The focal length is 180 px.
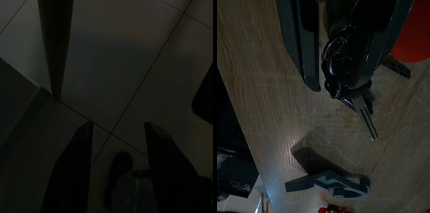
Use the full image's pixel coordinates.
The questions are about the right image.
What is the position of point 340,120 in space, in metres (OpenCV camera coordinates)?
(0.018, 0.015, 0.194)

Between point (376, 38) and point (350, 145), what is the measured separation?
17.3 cm

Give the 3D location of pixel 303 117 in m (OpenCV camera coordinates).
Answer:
(-0.022, 0.012, 0.194)

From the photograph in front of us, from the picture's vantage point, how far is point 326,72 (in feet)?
0.401

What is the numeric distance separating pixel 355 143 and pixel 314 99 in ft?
0.284

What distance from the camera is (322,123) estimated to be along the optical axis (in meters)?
0.199

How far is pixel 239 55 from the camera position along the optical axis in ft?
0.474

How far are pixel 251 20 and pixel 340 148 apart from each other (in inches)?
6.83

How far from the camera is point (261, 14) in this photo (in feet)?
0.405

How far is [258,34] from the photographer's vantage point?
0.132 metres

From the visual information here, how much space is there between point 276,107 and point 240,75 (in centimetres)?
4.6

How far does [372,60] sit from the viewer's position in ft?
0.256

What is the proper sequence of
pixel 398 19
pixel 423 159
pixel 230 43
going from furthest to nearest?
pixel 423 159, pixel 230 43, pixel 398 19

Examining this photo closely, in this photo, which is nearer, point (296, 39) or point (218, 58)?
point (296, 39)

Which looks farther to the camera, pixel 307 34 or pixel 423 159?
pixel 423 159

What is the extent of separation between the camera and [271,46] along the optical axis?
5.47 inches

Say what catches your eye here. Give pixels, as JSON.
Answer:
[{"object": "key ring", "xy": [332, 70]}]

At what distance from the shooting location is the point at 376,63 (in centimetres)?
8.0
